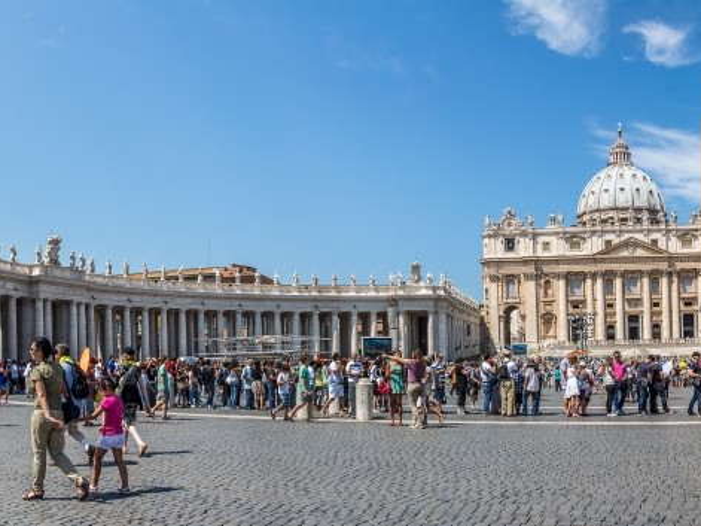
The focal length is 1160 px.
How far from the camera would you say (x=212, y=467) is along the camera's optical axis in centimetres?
1405

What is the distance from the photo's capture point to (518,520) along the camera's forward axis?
9.68m

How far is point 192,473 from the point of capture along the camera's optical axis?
13452 millimetres

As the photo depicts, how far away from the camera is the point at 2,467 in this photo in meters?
14.1

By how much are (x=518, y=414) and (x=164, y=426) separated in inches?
288

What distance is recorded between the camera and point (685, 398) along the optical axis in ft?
102

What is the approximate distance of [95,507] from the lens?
10911 millimetres

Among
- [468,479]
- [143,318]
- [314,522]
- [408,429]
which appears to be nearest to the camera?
[314,522]

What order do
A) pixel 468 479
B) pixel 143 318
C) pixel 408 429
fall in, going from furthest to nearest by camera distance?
pixel 143 318, pixel 408 429, pixel 468 479

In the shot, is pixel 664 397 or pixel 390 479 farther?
pixel 664 397

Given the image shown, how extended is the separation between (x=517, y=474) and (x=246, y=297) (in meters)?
63.6

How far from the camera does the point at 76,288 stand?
188ft

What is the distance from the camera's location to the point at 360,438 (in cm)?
1799

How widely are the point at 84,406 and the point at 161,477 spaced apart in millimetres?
4577

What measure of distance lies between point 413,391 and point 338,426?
1.73 m

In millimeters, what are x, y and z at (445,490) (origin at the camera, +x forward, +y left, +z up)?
(11588, -949, -2273)

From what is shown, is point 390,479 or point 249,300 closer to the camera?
point 390,479

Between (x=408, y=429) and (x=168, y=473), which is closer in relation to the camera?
(x=168, y=473)

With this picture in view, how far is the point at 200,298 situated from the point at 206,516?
6203 centimetres

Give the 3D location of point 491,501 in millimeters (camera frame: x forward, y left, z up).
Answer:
(10795, -1317, -2225)

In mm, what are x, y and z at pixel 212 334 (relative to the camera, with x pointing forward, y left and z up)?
(79669, 9163, -4784)

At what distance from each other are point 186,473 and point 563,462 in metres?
4.43

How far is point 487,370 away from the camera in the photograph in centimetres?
2362
